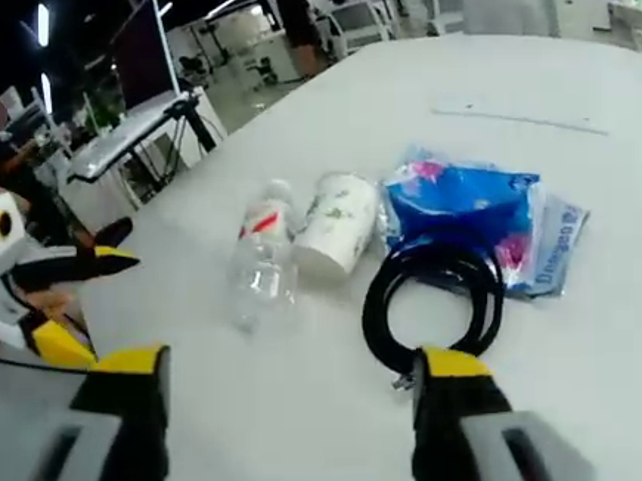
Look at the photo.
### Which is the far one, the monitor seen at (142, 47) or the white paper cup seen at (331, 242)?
monitor

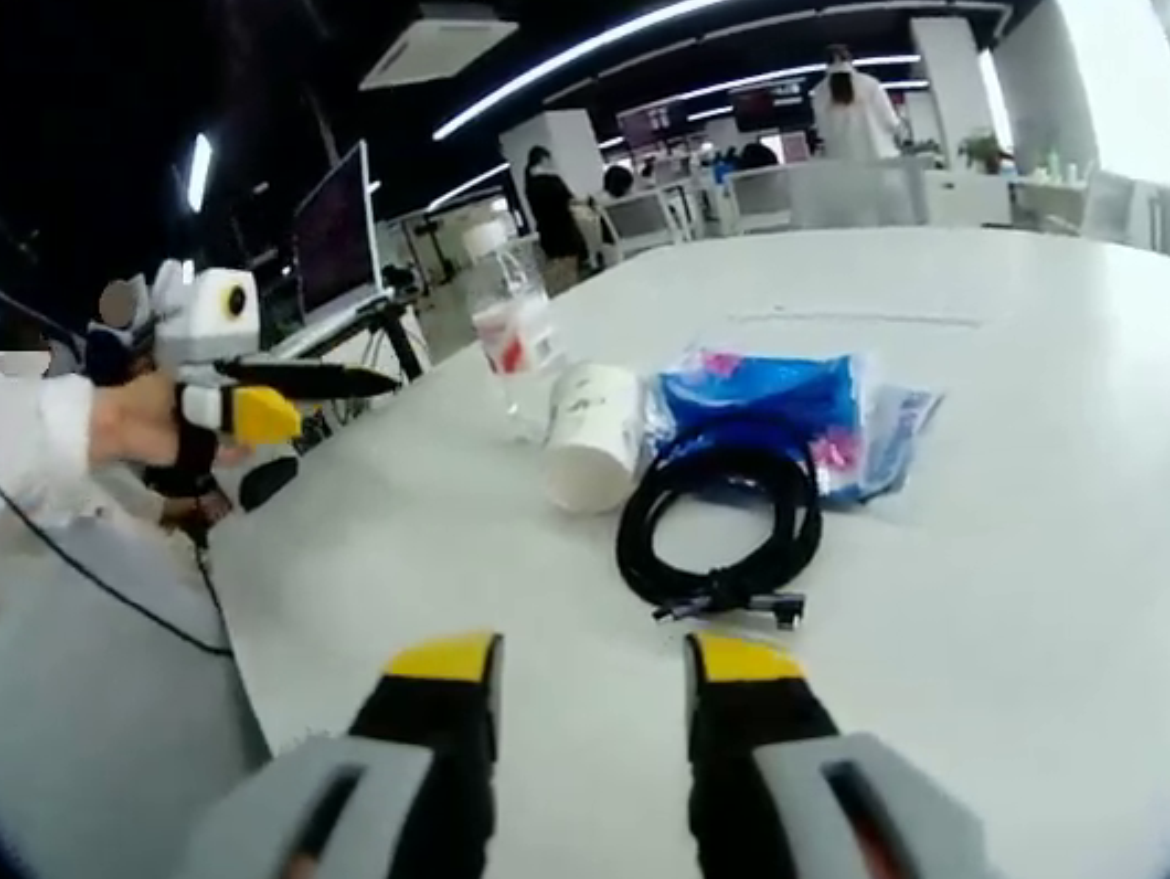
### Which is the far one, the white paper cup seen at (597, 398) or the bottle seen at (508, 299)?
bottle

